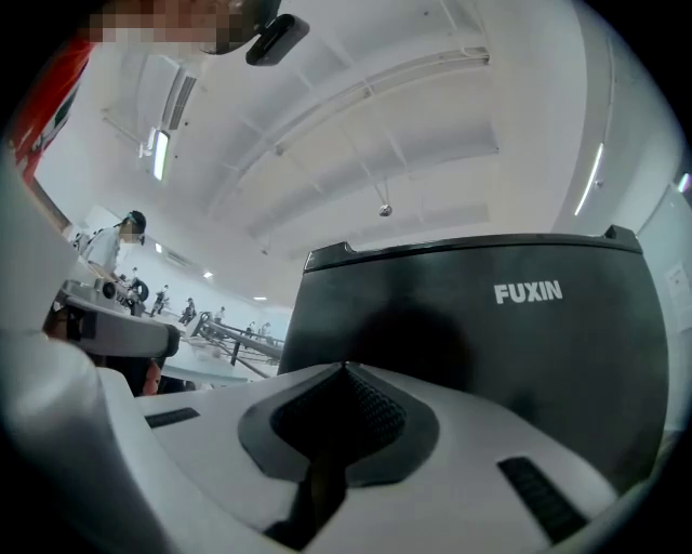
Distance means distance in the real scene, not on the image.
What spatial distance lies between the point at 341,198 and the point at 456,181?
2.024 m

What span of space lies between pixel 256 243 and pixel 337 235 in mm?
2504

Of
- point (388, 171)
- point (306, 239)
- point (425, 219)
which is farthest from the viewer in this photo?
point (306, 239)

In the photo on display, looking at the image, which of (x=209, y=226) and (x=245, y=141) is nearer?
(x=245, y=141)

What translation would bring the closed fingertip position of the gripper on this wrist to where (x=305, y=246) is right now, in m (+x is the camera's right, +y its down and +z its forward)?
(-1.204, -0.986, 4.618)

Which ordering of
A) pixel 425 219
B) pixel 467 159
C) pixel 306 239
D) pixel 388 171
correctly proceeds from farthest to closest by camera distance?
pixel 306 239, pixel 425 219, pixel 388 171, pixel 467 159

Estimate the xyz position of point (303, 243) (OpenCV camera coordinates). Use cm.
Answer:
(-125.7, -98.4, 464.6)

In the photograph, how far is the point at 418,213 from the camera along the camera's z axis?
9.768 ft

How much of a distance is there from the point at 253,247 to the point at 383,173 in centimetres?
407.1

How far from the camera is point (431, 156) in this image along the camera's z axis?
1878 mm

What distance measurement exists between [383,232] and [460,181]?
76.00 inches

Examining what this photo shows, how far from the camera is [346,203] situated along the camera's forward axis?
10.214 feet

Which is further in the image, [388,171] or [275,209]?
[275,209]

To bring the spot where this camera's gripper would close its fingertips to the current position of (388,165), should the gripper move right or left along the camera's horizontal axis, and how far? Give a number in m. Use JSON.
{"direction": "right", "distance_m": 0.667}

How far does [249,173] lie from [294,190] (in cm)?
89.3

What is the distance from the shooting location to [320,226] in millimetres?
3859

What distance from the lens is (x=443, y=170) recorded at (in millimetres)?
1929

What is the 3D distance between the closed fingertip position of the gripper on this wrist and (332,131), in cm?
271.6

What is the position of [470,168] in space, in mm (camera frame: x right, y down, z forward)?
(1894, -1660, 1838)

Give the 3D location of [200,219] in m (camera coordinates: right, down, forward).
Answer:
(-3.851, -1.547, 3.328)

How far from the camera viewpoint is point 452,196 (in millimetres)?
2466

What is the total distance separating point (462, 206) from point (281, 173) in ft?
11.087

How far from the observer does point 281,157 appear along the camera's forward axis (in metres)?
2.020

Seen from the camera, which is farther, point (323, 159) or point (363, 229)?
point (363, 229)

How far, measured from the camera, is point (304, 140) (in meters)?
1.829

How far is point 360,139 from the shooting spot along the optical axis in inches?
74.41
